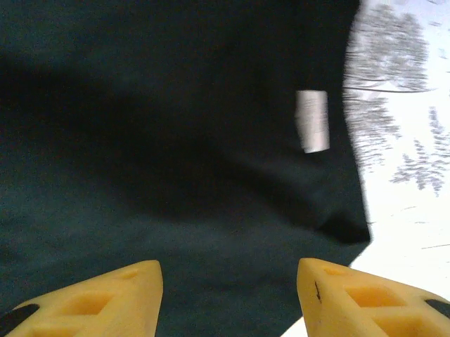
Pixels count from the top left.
How far does the white label at (311, 121) extend at its longest? Tell me briefly.
The span of the white label at (311, 121) along its longest direction is 0.037 m.

0.01 m of clearance, enough for the white label at (311, 121)?
Nope.

